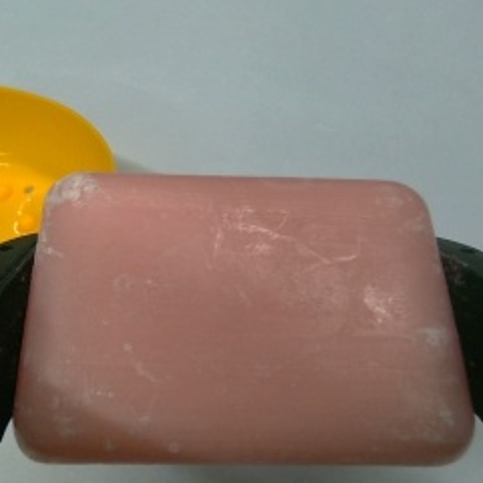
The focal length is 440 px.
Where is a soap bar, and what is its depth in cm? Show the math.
Position in the image: (242, 331)
Edge pixels: (27, 317), (452, 320)
Apparent span = sqrt((452 - 27)**2 + (320 - 317)**2) = 425 px
Actual span ~ 7.3 cm
Distance from the camera = focal length * actual span / apparent span = 440 * 7.3 / 425 = 7.6 cm
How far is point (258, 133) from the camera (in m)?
0.216
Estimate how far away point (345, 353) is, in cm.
7.2
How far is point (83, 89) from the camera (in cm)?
24.6
